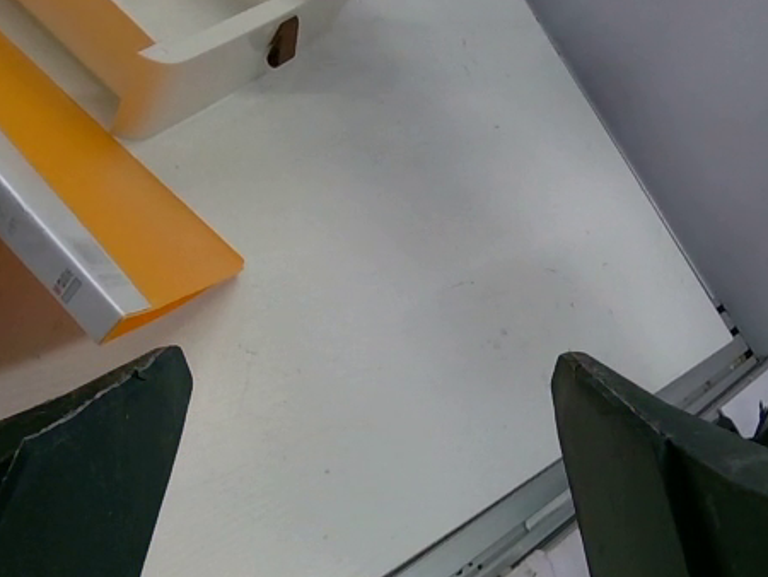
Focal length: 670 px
> How far ahead of the fingertips, in the direction they point, is the metal rail at pixel <541, 512>? Use millimetres.
101
> For the next grasp on the metal rail at pixel <541, 512>, shift left or shift right?
right
